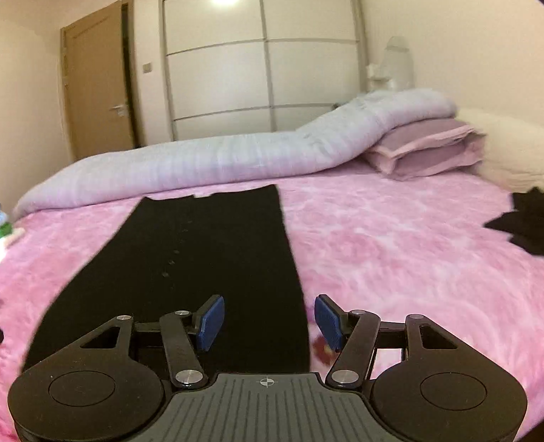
Does the gap between the lens and the spot at pixel (x=285, y=336) exceed 50 cm?
=> no
need distance the spot at pixel (x=86, y=280) to the spot at pixel (x=157, y=106)
[cm]
=> 212.1 cm
What's the distance from my viewpoint to the spot at pixel (x=157, y=106) (cm)?
=> 204.4 cm
